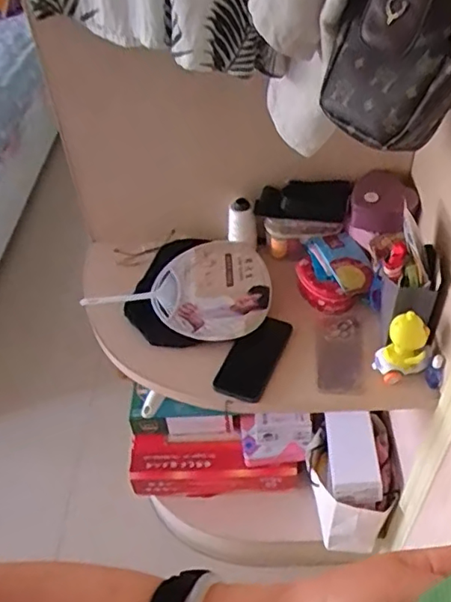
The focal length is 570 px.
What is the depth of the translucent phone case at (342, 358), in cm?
91.7
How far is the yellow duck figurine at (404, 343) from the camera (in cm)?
85.8
